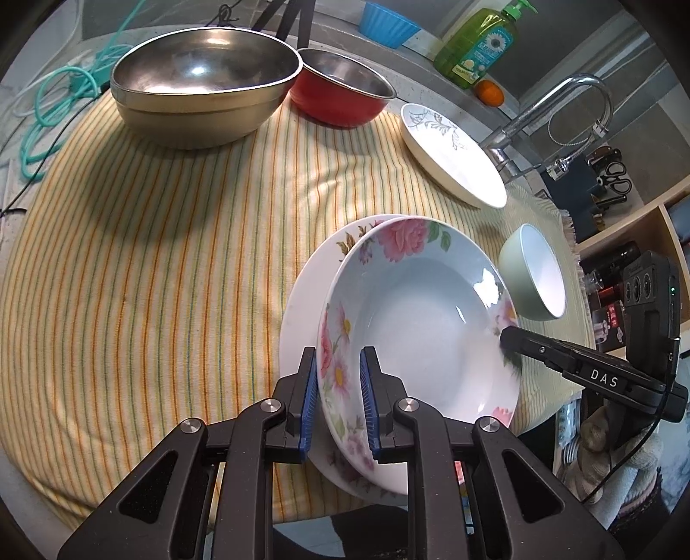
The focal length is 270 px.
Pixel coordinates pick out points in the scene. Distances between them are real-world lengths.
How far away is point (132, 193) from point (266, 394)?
160mm

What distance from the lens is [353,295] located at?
140 millimetres

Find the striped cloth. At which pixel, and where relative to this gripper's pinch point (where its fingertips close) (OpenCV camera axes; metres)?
[151,258], offset (-0.114, -0.052, -0.002)

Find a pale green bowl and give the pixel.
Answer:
[535,275]

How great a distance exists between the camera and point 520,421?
215 mm

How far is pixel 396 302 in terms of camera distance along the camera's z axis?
0.170 m

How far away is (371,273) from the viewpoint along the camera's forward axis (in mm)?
149

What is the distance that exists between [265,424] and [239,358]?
0.071 meters

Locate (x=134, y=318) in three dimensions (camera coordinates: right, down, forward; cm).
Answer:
(-11.6, 1.8, 11.5)

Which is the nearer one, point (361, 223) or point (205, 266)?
point (205, 266)

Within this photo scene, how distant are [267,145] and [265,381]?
0.176m

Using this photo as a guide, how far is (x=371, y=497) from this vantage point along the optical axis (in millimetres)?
112

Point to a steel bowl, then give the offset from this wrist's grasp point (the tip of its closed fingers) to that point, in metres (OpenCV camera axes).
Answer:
(202,82), offset (-0.117, -0.208, 0.020)

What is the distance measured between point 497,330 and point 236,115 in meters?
0.243

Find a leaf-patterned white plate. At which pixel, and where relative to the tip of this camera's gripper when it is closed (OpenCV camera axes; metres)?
[453,150], offset (0.166, -0.235, 0.198)

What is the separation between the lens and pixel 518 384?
0.550 ft

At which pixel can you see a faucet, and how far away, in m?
[534,113], 0.270 m

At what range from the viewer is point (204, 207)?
5.99 inches

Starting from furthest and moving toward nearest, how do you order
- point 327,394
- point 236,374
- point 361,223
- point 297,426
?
1. point 361,223
2. point 236,374
3. point 327,394
4. point 297,426

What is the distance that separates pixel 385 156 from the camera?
0.246m

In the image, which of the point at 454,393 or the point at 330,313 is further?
the point at 454,393

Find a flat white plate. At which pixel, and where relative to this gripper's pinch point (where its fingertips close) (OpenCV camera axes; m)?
[301, 293], offset (-0.020, -0.031, 0.003)

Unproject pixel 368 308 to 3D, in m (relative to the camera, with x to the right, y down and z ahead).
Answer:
(0.016, 0.013, 0.153)
